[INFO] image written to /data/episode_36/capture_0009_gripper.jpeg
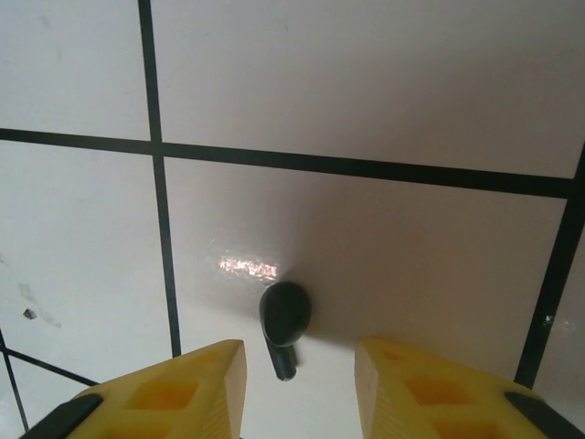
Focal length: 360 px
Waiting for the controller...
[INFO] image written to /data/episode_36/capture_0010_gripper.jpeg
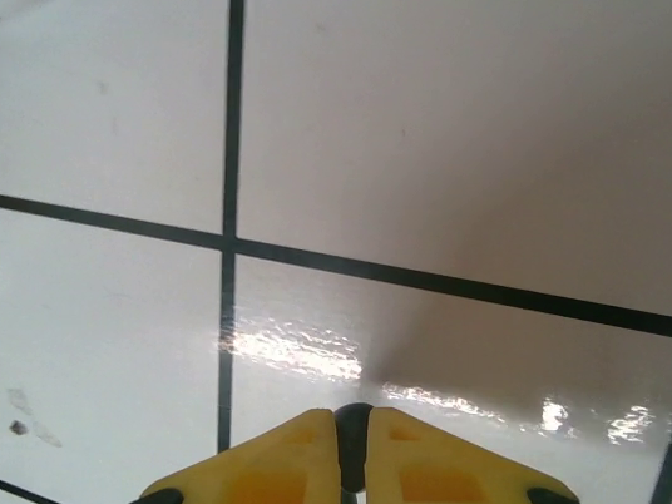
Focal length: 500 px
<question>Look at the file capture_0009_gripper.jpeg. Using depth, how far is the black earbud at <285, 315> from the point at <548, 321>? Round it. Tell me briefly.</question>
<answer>About 0.06 m.</answer>
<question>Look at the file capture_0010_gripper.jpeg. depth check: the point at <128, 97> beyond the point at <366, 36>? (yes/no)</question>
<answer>yes</answer>
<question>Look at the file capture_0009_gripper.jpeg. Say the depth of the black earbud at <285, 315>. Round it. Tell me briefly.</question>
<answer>Maybe 0.09 m.</answer>
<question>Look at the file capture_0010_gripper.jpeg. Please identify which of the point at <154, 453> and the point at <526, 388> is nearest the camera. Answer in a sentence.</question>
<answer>It's the point at <526, 388>.</answer>
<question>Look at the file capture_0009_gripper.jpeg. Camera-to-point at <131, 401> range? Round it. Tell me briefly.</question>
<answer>About 0.06 m.</answer>
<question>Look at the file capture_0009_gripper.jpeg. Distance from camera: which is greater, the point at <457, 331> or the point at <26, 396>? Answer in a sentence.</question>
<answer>The point at <26, 396> is farther.</answer>
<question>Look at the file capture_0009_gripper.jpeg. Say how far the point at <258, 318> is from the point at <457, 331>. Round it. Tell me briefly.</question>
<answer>Estimated: 0.05 m.</answer>
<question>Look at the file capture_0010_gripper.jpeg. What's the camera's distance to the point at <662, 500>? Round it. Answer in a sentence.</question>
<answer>Its depth is about 0.10 m.</answer>
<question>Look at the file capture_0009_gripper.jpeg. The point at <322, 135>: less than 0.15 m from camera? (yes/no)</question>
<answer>yes</answer>
